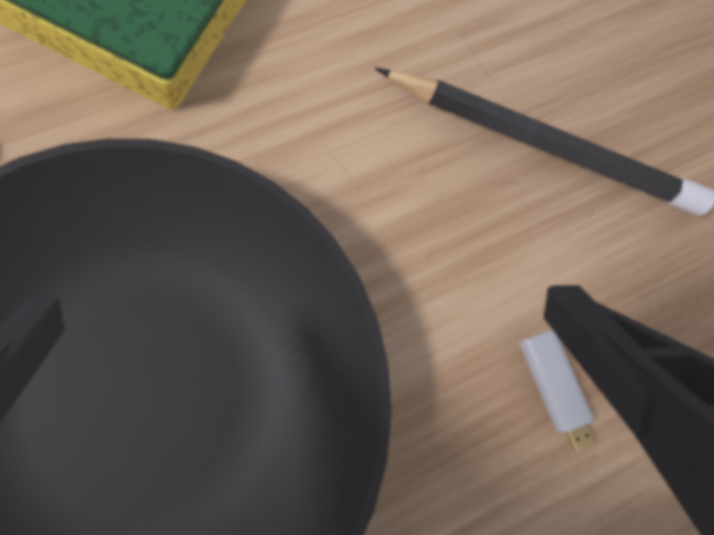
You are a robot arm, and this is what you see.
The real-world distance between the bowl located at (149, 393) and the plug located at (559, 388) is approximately 0.134 metres.
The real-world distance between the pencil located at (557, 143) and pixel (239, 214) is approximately 0.124 metres.
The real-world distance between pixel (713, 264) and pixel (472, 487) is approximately 0.128 metres.
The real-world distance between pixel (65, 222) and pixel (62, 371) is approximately 0.046 metres.
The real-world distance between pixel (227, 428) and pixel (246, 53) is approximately 0.136 metres.
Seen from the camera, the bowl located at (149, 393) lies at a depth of 0.181 metres.
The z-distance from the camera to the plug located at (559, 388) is 0.208 metres.
